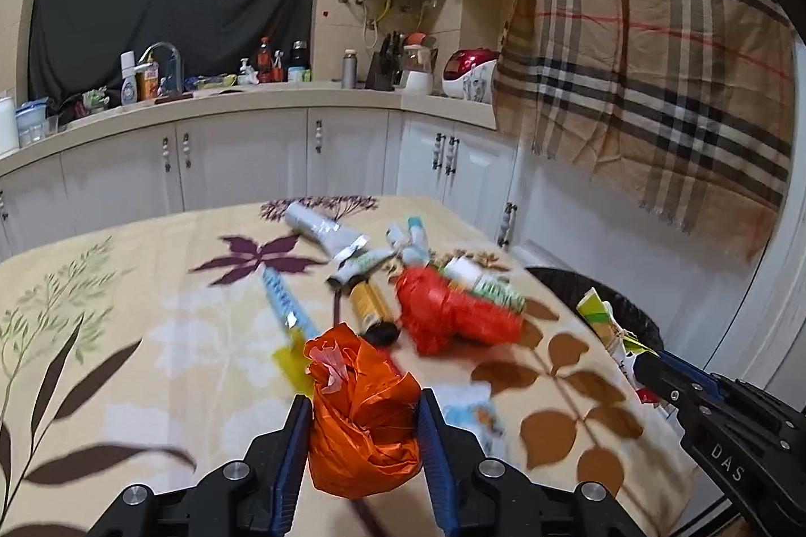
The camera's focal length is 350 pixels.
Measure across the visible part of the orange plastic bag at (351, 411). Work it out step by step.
Physical size: about 3.2 cm
Opposite edges: (314, 413), (416, 408)
Apparent size = sqrt((416 - 314)^2 + (413 - 408)^2) = 102 px
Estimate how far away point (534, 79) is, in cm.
52.4
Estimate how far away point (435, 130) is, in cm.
96.0
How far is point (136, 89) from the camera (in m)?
1.09
